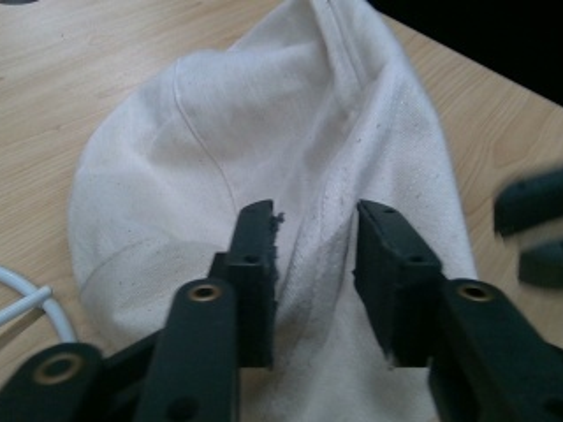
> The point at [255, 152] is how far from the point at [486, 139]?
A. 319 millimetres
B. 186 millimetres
B.
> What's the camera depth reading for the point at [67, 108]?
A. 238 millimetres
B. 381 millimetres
A.
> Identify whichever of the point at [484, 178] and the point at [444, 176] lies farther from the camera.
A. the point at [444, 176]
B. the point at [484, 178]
B.
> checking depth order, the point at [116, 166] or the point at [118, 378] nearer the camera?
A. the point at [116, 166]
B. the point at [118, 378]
B.
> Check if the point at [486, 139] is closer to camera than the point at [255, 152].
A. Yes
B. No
B.
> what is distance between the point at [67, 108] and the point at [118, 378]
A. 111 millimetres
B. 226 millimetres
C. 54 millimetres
B.
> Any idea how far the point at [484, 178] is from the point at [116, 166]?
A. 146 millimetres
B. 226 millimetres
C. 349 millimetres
B.
